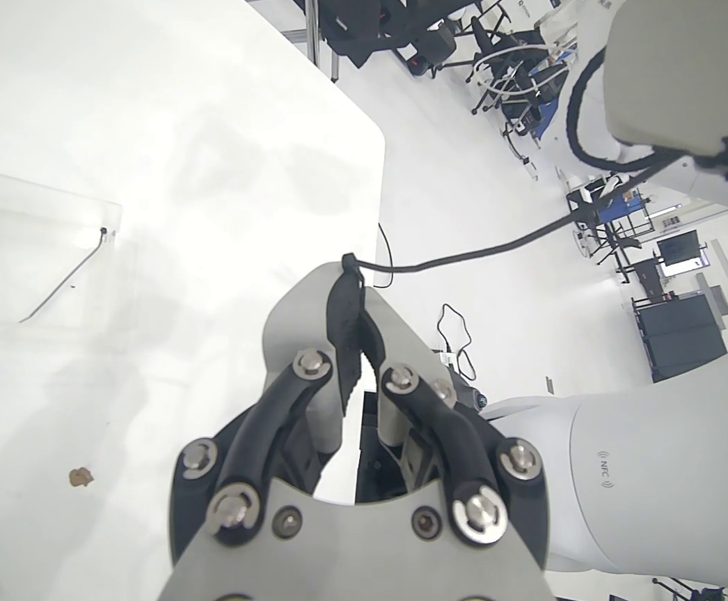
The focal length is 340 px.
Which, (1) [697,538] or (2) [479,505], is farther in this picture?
(1) [697,538]

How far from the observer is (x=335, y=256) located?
419mm

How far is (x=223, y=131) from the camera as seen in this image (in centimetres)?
34.8

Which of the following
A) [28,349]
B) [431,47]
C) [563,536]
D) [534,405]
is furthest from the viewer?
[431,47]

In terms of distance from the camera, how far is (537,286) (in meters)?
2.996

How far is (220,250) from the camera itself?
1.021ft

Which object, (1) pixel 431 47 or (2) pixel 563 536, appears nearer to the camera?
(2) pixel 563 536

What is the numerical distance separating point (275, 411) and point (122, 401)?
0.215 meters

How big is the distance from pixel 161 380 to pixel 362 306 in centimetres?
21.0

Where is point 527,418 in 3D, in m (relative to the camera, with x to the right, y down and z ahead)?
(0.224, 0.162, 0.461)

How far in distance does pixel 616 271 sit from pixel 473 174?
12.679ft

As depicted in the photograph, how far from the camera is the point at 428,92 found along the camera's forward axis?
2.596m

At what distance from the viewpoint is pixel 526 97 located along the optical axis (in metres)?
3.357

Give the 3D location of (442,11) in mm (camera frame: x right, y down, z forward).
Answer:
(216, -793, 858)

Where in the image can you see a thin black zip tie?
(462,257)

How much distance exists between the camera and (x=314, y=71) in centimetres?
49.2

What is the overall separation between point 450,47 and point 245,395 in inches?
101.63

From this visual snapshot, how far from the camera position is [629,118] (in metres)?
0.076
